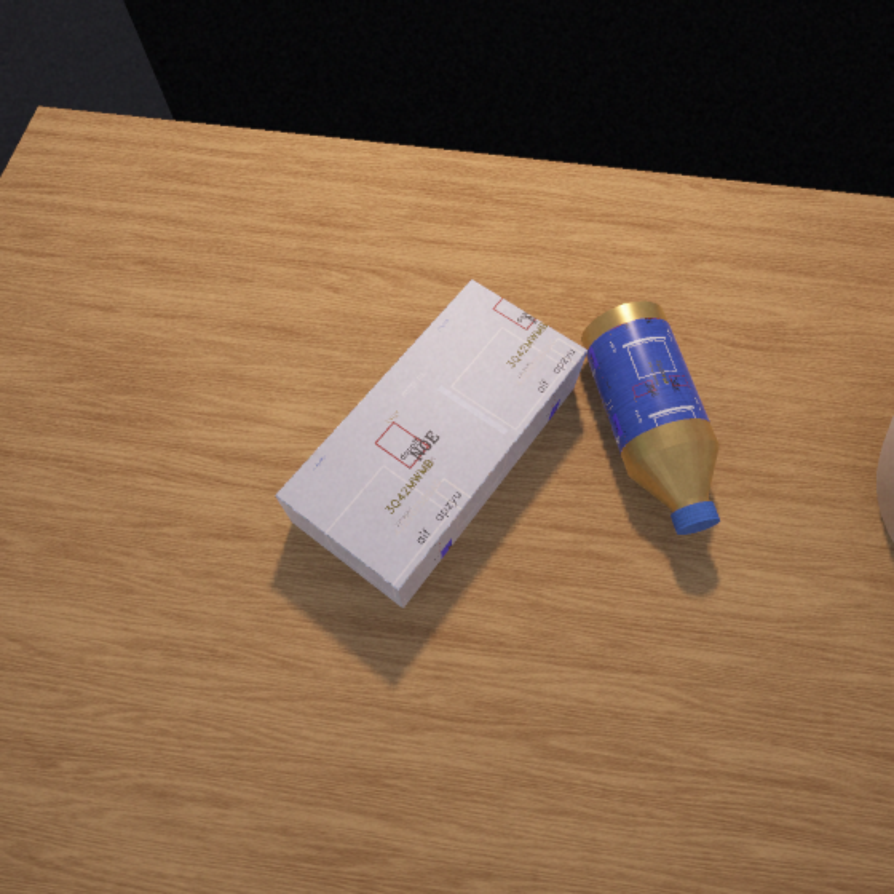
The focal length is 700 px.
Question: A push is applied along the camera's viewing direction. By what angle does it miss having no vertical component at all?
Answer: 66°

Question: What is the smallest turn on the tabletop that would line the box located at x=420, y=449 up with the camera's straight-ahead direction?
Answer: 36°

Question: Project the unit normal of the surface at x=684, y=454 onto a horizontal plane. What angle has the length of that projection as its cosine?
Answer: 58°

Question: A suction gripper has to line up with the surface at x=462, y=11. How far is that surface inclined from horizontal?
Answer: 90°

